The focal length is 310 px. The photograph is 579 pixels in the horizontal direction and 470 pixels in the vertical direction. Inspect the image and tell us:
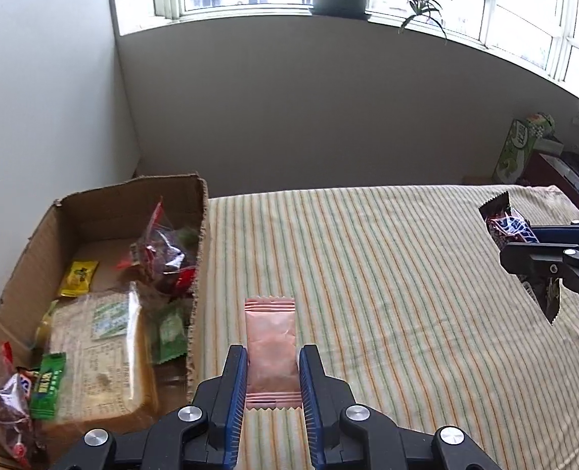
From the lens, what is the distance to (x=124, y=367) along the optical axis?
0.158 meters

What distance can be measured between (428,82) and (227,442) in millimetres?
866

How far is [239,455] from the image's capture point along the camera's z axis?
156 millimetres

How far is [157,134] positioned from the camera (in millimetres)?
677

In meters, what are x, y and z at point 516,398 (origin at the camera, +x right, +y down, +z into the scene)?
(0.190, 0.125, 0.178)

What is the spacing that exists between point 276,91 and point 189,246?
1.705ft

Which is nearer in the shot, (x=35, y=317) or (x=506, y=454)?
(x=506, y=454)

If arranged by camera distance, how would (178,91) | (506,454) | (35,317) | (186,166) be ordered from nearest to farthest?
(506,454)
(35,317)
(178,91)
(186,166)

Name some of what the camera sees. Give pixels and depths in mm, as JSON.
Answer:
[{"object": "pink sachet", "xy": [271, 349], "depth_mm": 120}, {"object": "striped desk", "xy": [405, 342], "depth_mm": 224}, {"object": "bread pack", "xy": [102, 358], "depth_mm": 160}]

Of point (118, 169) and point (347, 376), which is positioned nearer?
point (347, 376)

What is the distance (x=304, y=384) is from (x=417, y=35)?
2.656 ft

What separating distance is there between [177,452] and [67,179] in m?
0.439

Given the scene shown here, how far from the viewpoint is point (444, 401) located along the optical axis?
0.603ft

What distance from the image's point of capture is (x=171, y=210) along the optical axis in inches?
11.31

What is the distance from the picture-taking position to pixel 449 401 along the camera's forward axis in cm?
18.3

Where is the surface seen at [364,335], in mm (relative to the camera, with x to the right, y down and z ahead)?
(59, 77, 228)

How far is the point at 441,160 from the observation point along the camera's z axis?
2.835 feet

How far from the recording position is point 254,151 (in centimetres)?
76.1
